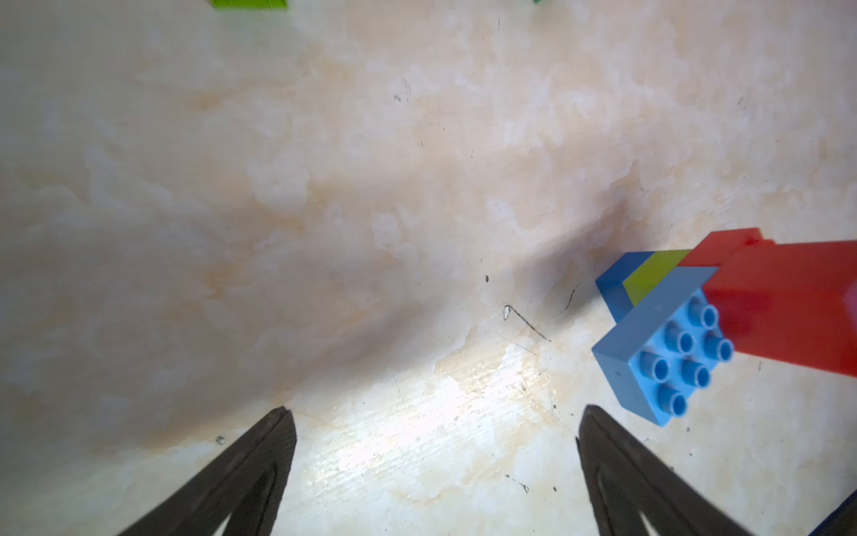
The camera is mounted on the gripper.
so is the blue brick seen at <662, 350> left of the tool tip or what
No
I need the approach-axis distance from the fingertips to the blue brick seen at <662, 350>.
3.0 centimetres forward.
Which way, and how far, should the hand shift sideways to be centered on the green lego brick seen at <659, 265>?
Around 12.0 centimetres to the right.
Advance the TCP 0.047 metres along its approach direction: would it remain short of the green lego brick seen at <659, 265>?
Yes
